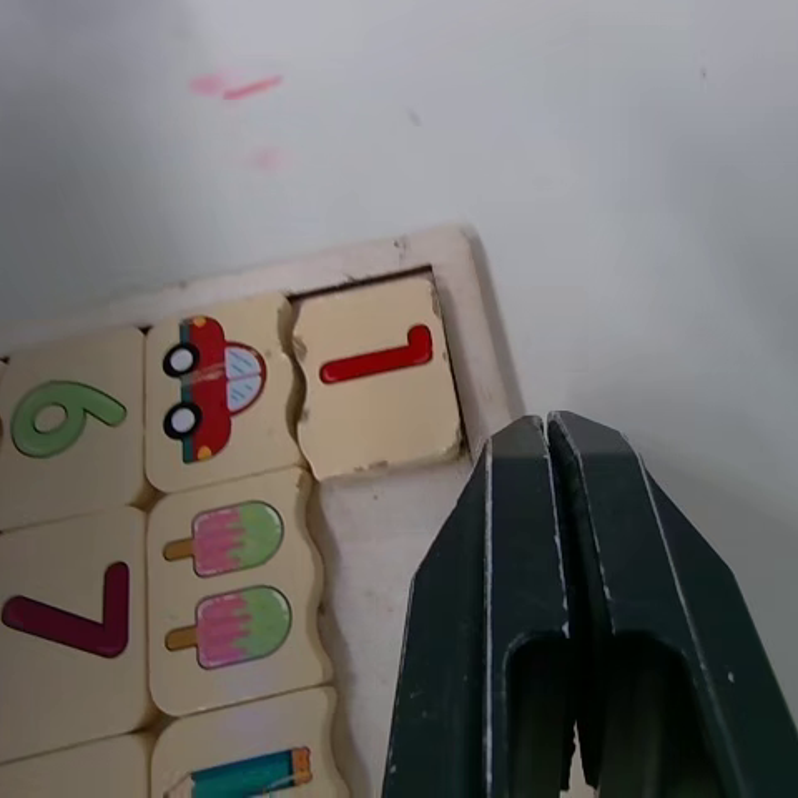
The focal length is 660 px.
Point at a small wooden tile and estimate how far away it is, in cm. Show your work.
Position in the image: (62, 586)
Opposite edges: (51, 524), (61, 746)
Span in the image = √((61 − 51)² + (746 − 524)²) = 222 px
Physical span ≈ 3.6 cm
Distance from the camera = focal length × physical span ÷ span in the image = 660 × 3.6 ÷ 222 = 10.7 cm
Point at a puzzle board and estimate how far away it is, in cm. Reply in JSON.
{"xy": [221, 464], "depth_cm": 11.4}
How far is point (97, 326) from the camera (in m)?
0.13
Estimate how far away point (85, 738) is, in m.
0.10
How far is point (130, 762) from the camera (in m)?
0.10
